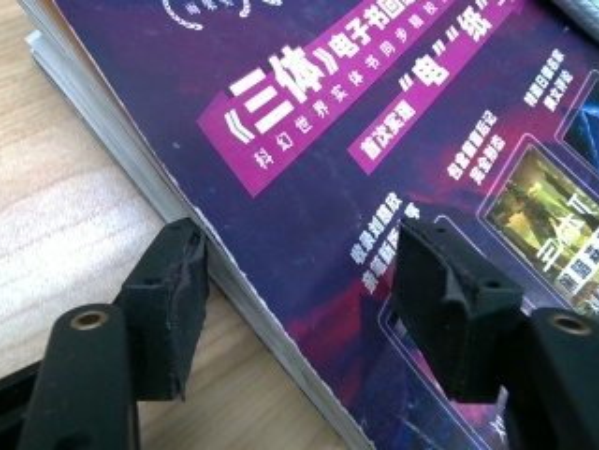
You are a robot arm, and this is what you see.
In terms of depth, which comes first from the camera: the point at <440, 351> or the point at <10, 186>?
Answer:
The point at <440, 351>
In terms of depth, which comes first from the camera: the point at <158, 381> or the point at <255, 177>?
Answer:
The point at <158, 381>
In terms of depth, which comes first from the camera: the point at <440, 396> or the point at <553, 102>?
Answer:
The point at <440, 396>
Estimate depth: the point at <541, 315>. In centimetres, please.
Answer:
6.7 centimeters
